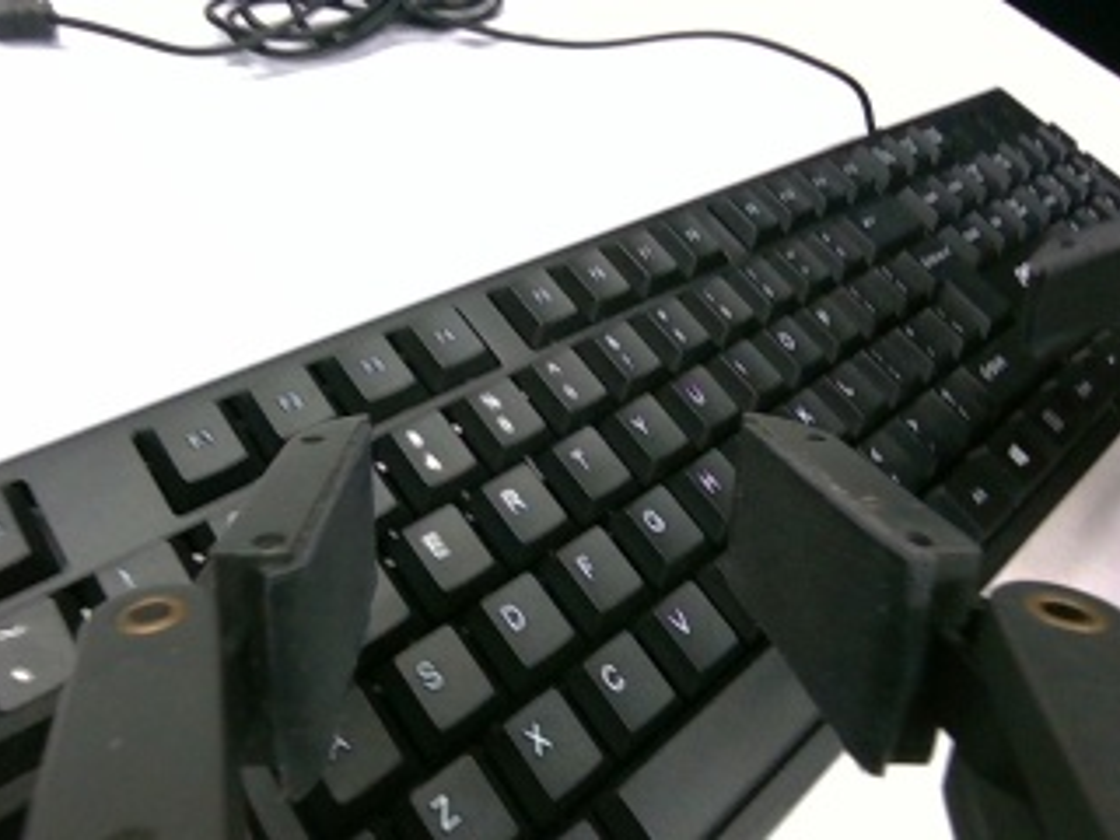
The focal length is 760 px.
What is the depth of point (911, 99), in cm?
34.4
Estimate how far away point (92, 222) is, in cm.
19.0
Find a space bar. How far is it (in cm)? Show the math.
Pixel: (677, 799)
Endpoints: (681, 729), (743, 795)
Apparent size = √((743 - 681)² + (795 - 729)²) = 91 px
Real size ≈ 1.5 cm
Depth = focal length × real size / apparent size = 760 × 1.5 / 91 = 12.5 cm
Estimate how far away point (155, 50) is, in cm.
22.7
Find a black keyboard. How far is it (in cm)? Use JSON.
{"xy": [579, 705], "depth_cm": 13.6}
